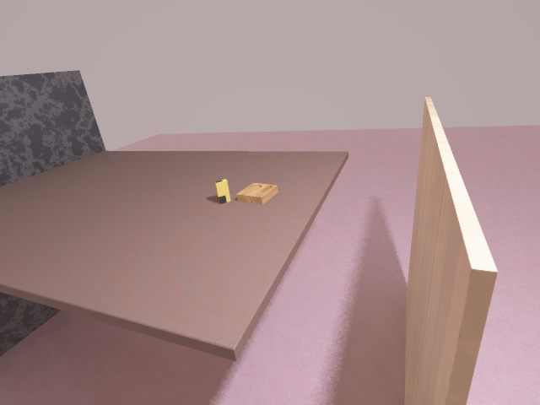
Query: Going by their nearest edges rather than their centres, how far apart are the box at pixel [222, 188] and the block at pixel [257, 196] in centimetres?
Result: 2.3
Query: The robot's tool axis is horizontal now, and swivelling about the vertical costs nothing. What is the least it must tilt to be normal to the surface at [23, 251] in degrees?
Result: 90
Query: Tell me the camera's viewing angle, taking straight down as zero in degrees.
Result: 66
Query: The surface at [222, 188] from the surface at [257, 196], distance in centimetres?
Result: 12.1
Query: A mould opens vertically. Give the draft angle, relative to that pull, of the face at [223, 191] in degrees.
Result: 0
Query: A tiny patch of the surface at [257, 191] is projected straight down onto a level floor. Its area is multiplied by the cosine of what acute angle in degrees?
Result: 3
